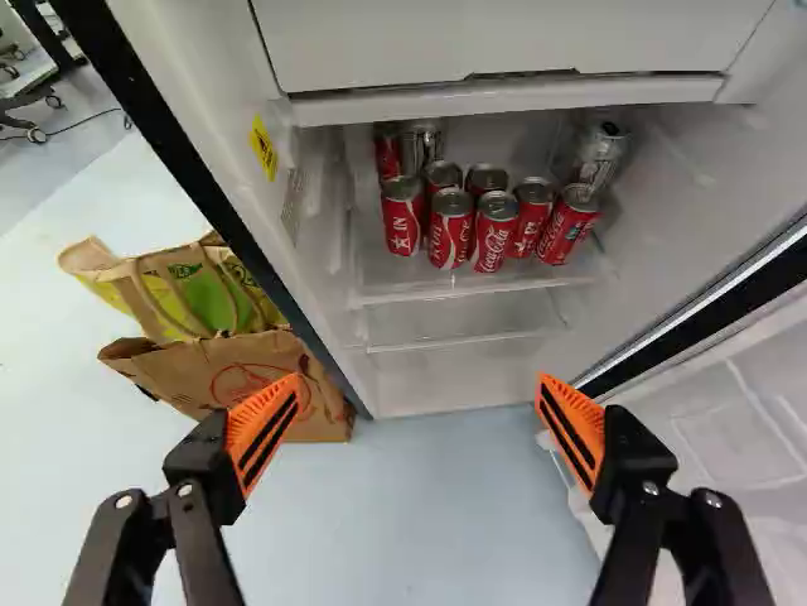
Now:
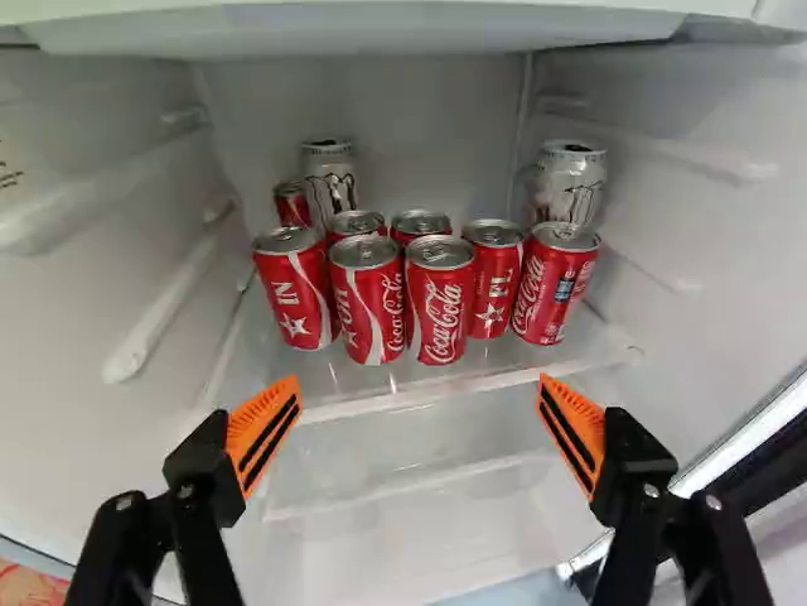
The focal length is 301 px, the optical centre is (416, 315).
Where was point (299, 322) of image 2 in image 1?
[403, 240]
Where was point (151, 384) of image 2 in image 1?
[339, 274]
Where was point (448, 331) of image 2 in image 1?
[495, 254]
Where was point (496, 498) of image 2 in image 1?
[503, 359]
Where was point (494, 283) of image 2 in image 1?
[529, 225]
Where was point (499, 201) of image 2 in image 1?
[550, 135]
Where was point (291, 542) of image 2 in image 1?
[374, 368]
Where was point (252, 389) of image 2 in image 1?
[362, 276]
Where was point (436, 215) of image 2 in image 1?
[496, 168]
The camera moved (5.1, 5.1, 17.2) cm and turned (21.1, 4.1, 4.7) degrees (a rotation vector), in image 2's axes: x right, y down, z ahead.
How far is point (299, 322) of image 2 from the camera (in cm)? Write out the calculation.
In image 1: (403, 240)
Lens distortion: small
Without the rotation = (403, 240) rotated by (-21.1, -4.1, -4.7) degrees = (380, 355)
Shift in x = 380 − 299 = 81 px
Pixels from centre = 380 − 416 = -36 px
Depth = (focal length × move right − pixels from centre × move ahead) ÷ shift = (301 × 5.1 − (-36) × 17.2) ÷ 81 = (1535.1 − (-619.2)) ÷ 81 = 2154.3 ÷ 81 = 26.6 cm
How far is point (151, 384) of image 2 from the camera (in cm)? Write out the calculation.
In image 1: (339, 274)
Lens distortion: small
Without the rotation = (339, 274) rotated by (-21.1, -4.1, -4.7) degrees = (315, 394)
Shift in x = 315 − 151 = 164 px
Pixels from centre = 315 − 416 = -101 px
Depth = (focal length × move right − pixels from centre × move ahead) ÷ shift = (301 × 5.1 − (-101) × 17.2) ÷ 164 = (1535.1 − (-1737.2)) ÷ 164 = 3272.3 ÷ 164 = 20.0 cm
